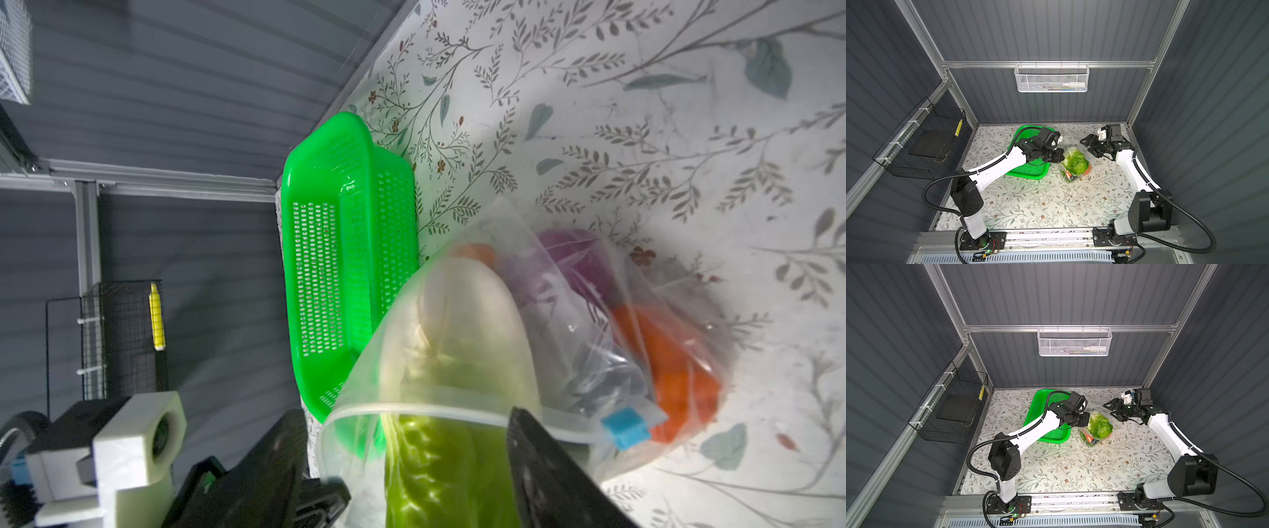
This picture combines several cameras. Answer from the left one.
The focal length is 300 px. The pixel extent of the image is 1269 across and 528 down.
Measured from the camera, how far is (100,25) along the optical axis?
364mm

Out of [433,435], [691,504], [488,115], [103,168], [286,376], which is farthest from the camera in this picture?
[286,376]

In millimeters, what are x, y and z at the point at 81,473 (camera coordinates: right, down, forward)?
(-144, 90, 131)

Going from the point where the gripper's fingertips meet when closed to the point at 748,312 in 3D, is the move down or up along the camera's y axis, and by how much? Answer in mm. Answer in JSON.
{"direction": "up", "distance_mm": 20}

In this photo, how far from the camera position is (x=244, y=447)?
0.71 metres

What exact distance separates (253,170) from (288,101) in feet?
0.95

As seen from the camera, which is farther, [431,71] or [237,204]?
[237,204]

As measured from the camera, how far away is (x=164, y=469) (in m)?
0.15

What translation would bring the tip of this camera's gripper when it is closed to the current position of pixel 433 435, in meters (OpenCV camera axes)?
(0.012, 0.024, 0.038)

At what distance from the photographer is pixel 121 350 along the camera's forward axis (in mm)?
602

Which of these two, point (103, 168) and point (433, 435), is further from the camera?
point (103, 168)

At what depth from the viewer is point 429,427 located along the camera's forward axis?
0.13 metres

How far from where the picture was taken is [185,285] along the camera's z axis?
705 millimetres

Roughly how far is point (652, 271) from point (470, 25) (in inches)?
10.89

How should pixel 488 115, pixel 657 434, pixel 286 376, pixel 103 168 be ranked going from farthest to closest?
pixel 286 376, pixel 103 168, pixel 488 115, pixel 657 434

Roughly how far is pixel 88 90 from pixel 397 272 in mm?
548

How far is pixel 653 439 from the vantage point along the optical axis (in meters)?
0.17

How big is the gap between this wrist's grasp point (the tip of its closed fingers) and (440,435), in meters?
0.05

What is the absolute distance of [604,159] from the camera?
0.741 feet

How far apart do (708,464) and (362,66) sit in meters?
0.57

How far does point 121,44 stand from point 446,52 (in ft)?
1.41

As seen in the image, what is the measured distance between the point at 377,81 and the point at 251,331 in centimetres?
64.9

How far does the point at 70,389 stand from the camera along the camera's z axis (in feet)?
1.81

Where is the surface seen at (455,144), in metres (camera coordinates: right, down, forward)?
(0.053, -0.119, 0.334)

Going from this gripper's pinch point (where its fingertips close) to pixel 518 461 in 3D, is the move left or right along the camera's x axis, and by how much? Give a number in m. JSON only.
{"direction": "right", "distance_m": 0.033}

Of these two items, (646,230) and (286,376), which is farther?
(286,376)

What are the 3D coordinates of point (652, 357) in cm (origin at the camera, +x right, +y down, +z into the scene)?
(13.5, 5.2, 16.3)
